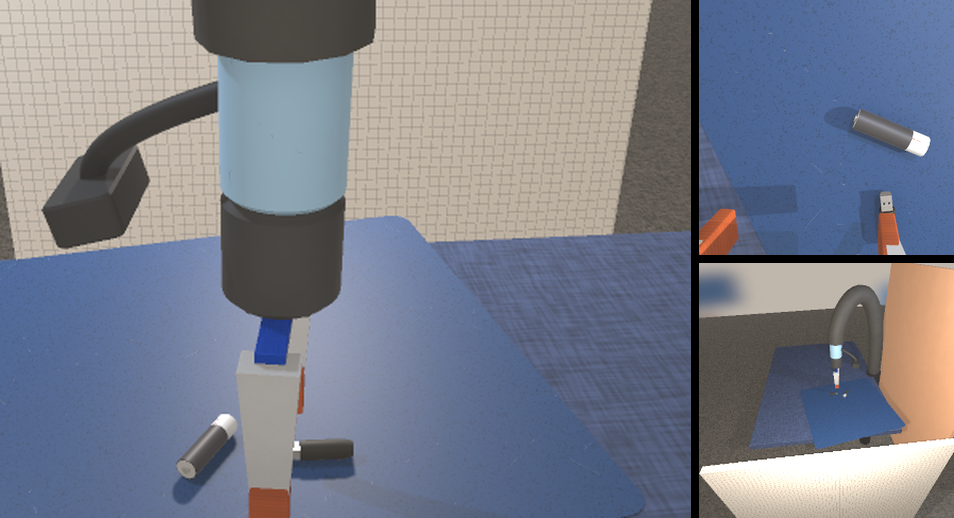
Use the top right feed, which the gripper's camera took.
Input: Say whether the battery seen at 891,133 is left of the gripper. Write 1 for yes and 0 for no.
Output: 0
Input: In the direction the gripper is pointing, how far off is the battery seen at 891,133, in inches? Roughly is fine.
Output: 1
